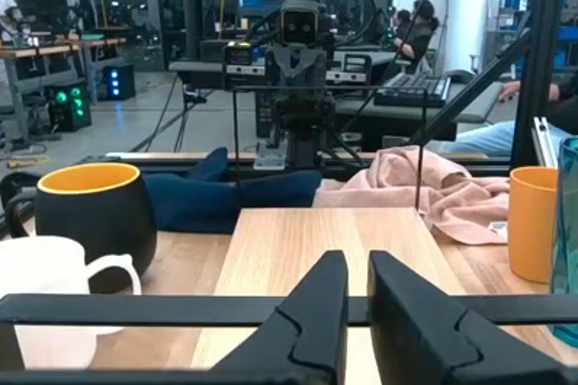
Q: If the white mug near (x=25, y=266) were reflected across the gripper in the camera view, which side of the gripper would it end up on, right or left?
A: right
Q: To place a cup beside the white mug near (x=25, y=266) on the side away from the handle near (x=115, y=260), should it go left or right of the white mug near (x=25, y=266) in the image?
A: left
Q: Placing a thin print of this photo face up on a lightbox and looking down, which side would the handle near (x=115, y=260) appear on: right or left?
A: left
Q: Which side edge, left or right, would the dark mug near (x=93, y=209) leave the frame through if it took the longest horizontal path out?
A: right
